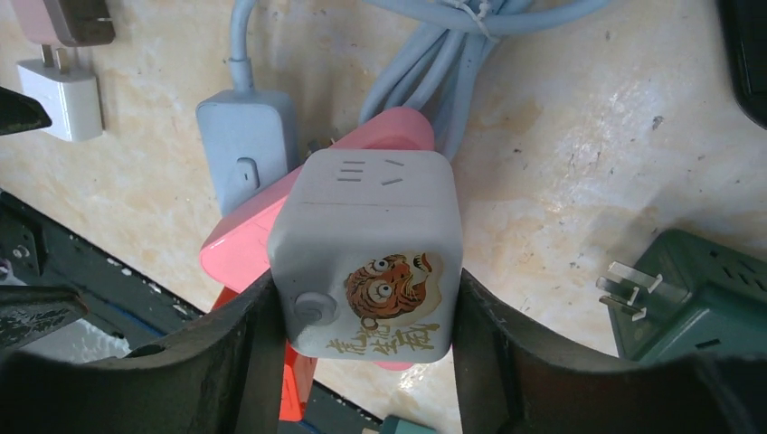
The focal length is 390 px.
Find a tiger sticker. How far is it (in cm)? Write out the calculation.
Location: (391, 287)
Opposite edges: (347, 295), (437, 285)
Size in pixels = √((437 - 347)² + (295 - 285)²) = 91 px
True size ≈ 2.6 cm
Distance = focal length × true size / size in pixels = 390 × 2.6 / 91 = 11.1 cm
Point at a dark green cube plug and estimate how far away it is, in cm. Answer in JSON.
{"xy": [696, 293], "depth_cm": 15.1}
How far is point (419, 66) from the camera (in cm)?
17.5
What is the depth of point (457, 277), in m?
0.109
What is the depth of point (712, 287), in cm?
14.9
